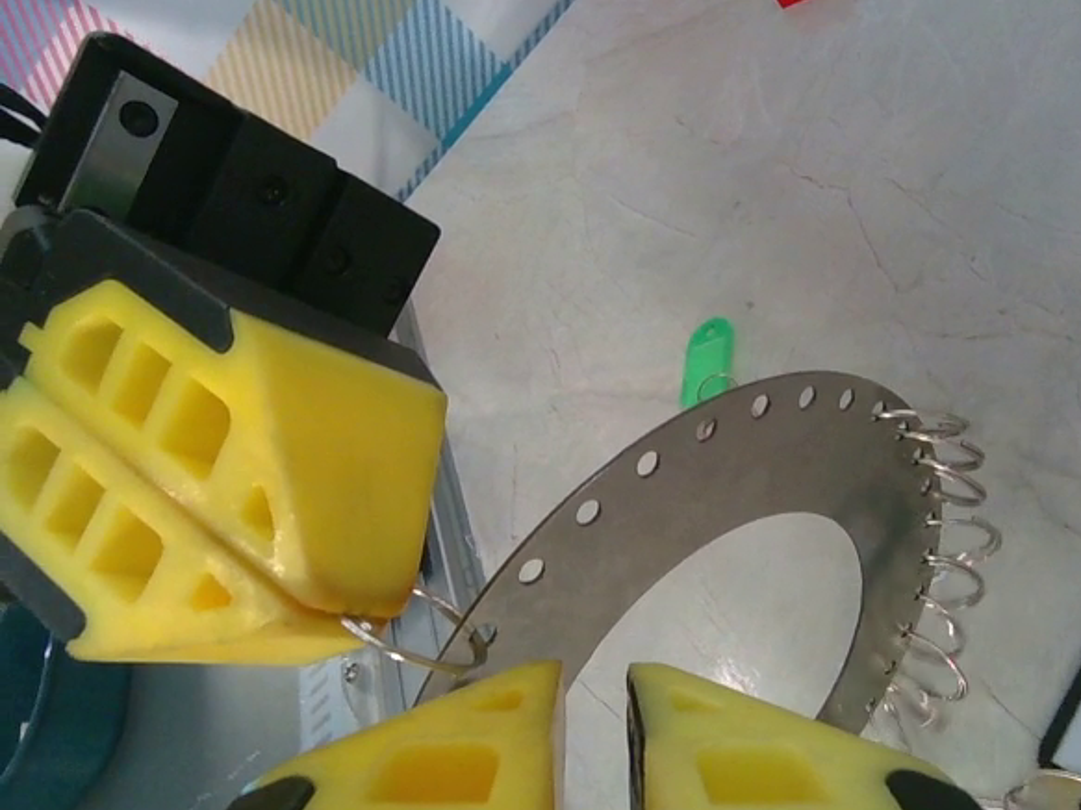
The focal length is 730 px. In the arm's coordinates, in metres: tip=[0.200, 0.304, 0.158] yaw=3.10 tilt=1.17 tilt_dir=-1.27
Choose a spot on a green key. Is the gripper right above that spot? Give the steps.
Green key: at (707, 364)
Going straight down, the gripper lands at: (947, 803)
Error right in the image: about -0.049 m
Error up in the image: about 0.166 m
Image right, in the arm's axes = (cos(yaw), sin(yaw)) = (cos(3.10), sin(3.10)) = (-0.999, 0.042)
Image up, in the arm's axes = (-sin(yaw), cos(yaw)) = (-0.042, -0.999)
Move = error right * image right + error up * image up = -0.049 * (-0.999, 0.042) + 0.166 * (-0.042, -0.999) = (0.042, -0.168) m
Goal = tip + move = (0.200, 0.304) + (0.042, -0.168) = (0.242, 0.136) m
Distance to move = sqrt(0.042^2 + (-0.168)^2) = 0.173 m
Lined up (within 0.02 m)? 0.173 >= 0.02, so no
